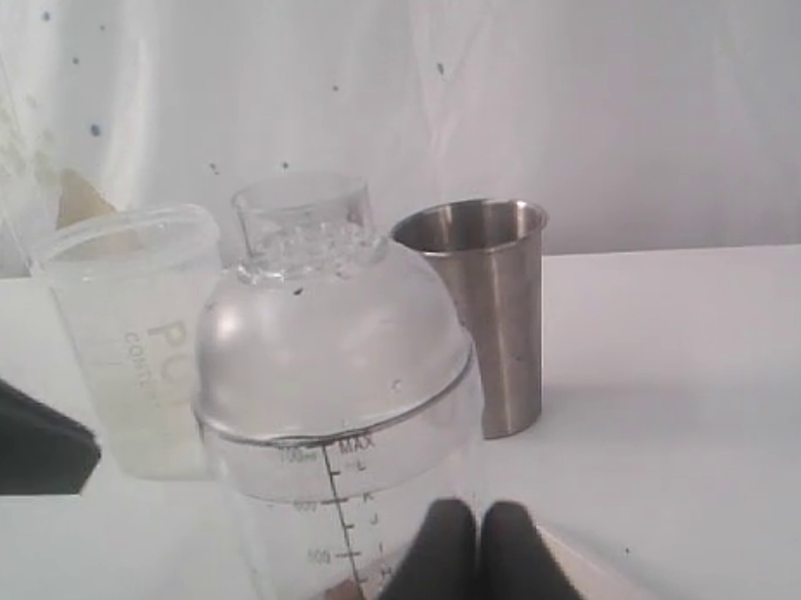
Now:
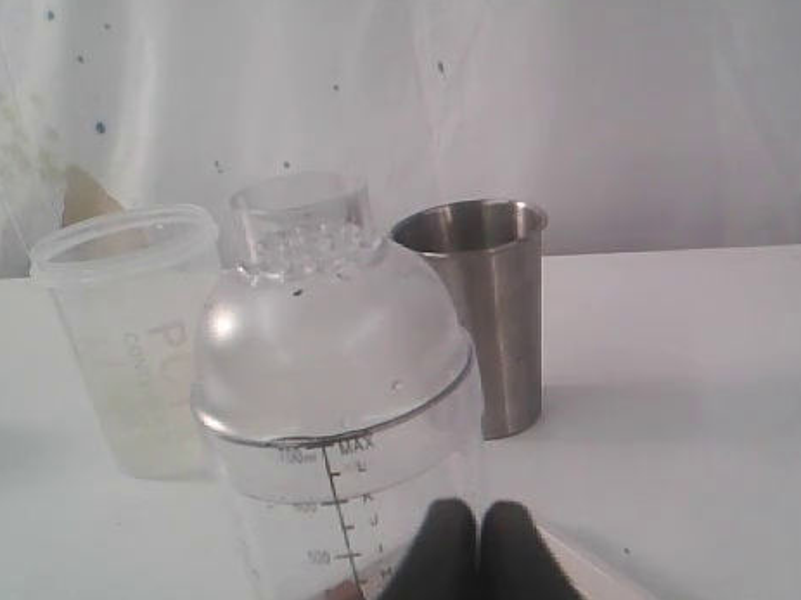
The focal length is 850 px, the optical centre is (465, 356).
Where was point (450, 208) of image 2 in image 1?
[450, 207]
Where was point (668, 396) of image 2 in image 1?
[669, 396]
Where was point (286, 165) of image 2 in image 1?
[284, 165]
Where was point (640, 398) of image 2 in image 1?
[641, 398]
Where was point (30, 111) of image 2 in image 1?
[28, 112]
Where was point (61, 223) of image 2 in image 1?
[57, 225]
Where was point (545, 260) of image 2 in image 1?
[546, 259]
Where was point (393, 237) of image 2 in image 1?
[393, 237]
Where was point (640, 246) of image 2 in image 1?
[640, 246]
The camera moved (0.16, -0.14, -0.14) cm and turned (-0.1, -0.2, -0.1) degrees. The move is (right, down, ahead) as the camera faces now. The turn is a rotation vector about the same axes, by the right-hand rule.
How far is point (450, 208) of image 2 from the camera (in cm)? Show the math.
In image 1: (450, 207)
Lens distortion: small
With the camera's turn undone = (450, 207) rotated by (0.1, 0.2, 0.1) degrees = (453, 205)
Shift in x = 453 − 450 = 3 px, too small to triangulate
Estimated depth ≈ 50.2 cm
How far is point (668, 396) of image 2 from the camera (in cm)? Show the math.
In image 1: (669, 396)
Lens distortion: small
With the camera's turn undone = (669, 396) rotated by (0.1, 0.2, 0.1) degrees = (672, 395)
Shift in x = 672 − 668 = 4 px, too small to triangulate
Estimated depth ≈ 52.2 cm
